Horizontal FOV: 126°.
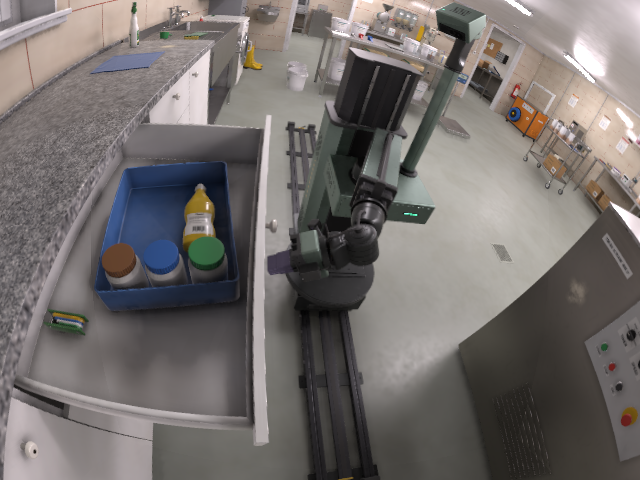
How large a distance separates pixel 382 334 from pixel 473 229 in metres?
1.40

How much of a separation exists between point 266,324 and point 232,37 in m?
2.27

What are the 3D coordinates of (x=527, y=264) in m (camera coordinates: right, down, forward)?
(1.842, 0.217, 2.135)

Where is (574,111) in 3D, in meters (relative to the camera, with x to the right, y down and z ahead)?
(5.727, -2.892, 4.341)

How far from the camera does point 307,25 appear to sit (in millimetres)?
7038

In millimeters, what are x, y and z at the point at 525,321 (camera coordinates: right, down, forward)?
(895, 355, 1020)

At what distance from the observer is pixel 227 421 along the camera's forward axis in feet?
1.06

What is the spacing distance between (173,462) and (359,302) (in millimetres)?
1101

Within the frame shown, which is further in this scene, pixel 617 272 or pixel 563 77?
pixel 563 77

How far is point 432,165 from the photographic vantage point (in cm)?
283.9

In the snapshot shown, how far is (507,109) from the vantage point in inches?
242.04

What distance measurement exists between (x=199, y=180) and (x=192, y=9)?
2.99 meters

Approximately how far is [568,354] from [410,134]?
3.03 meters

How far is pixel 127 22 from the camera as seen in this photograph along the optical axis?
119.6cm

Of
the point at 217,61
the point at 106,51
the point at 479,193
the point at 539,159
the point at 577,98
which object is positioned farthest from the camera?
the point at 577,98

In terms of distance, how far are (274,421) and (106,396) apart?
82.8 cm

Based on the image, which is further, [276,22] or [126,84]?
[276,22]

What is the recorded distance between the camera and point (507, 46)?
6010mm

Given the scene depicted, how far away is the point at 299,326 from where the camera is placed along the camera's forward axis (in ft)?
4.48

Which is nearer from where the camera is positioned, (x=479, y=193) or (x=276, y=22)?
(x=479, y=193)

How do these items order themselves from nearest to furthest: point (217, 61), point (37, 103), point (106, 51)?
point (37, 103)
point (106, 51)
point (217, 61)

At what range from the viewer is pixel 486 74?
710.0cm

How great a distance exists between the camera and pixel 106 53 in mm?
1030
